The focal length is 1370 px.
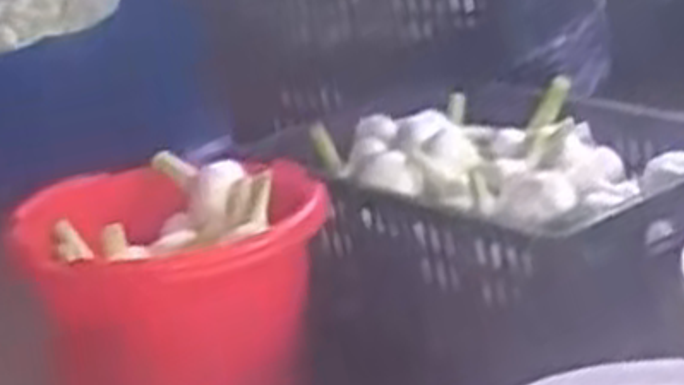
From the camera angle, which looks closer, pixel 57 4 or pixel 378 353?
pixel 378 353

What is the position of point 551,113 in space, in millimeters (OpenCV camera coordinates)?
(198, -76, 1344)

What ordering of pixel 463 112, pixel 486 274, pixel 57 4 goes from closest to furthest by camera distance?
pixel 486 274
pixel 463 112
pixel 57 4

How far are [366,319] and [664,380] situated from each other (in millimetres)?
499

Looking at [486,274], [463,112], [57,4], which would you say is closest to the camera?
[486,274]

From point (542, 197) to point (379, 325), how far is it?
191 millimetres

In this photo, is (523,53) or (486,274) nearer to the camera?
(486,274)

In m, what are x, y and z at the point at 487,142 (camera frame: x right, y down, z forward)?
(0.136, -0.047, 1.322)

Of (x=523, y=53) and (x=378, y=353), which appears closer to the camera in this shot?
(x=378, y=353)

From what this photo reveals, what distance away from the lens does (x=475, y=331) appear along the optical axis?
1204 mm

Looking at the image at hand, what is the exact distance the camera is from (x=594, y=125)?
1327 mm

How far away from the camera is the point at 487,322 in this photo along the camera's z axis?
1.203 m

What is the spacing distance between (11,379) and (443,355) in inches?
18.58

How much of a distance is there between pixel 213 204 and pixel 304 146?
0.137 m

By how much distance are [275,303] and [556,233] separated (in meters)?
0.272

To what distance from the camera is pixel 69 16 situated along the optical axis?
1921 millimetres

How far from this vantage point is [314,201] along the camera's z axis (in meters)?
1.170

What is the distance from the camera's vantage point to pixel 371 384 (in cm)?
126.1

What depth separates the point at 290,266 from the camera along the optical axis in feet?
3.972

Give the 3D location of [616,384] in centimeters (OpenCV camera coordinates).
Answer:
(14.9, 10.5, 78.6)

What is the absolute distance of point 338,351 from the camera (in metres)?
1.285

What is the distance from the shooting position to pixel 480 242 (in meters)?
1.165

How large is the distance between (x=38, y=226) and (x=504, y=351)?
46.9 cm
